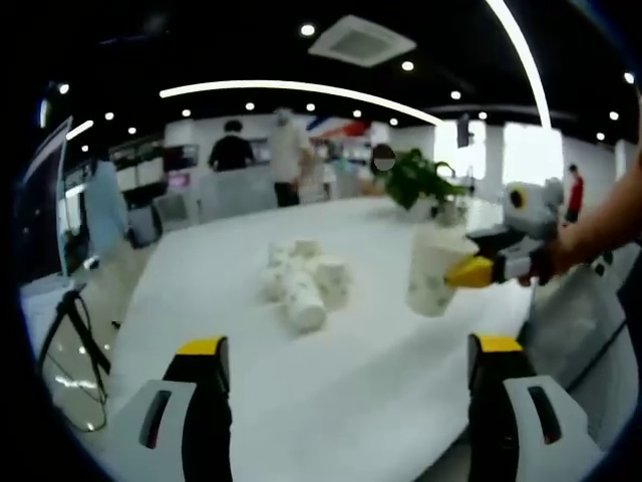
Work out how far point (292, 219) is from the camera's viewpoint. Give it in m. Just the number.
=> 0.948
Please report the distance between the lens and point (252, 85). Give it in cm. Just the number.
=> 267.7
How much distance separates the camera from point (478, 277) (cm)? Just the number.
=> 17.6
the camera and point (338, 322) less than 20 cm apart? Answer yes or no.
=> No.
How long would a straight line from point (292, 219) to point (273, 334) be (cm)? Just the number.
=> 71.2
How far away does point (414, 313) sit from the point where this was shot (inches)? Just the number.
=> 13.3
